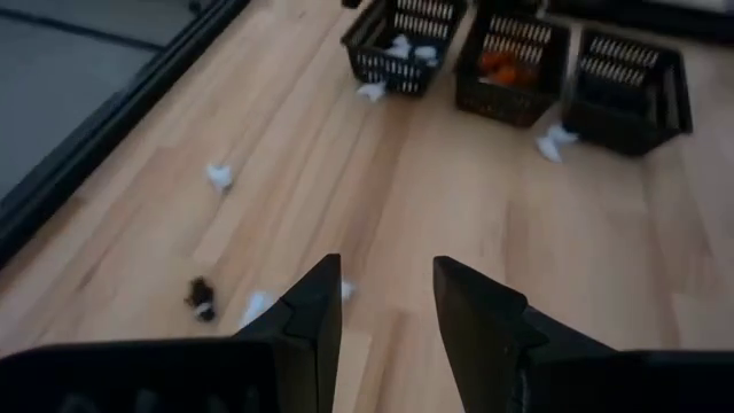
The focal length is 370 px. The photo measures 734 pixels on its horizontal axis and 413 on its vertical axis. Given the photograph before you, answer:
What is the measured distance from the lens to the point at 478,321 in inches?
3.08

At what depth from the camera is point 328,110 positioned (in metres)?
0.412

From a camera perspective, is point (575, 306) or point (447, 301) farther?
point (575, 306)

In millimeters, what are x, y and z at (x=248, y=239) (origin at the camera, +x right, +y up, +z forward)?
(-104, -25, 317)

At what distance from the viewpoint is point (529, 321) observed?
0.069 meters

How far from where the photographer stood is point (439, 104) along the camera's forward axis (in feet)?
1.398

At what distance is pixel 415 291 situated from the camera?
297 mm

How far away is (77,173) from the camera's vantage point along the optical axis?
335 millimetres

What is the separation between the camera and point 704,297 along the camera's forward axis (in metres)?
0.306

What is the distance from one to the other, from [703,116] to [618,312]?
0.315m

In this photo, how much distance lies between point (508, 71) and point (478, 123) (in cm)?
10.1

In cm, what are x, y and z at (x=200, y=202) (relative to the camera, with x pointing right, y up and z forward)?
(-15.3, 0.7, 33.5)

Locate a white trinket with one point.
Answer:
(346, 290)

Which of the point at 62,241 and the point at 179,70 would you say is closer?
the point at 62,241

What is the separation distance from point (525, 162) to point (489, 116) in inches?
2.70

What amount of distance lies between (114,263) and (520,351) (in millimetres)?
330

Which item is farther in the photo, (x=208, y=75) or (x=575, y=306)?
(x=208, y=75)

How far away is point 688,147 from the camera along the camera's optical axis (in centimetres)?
40.8
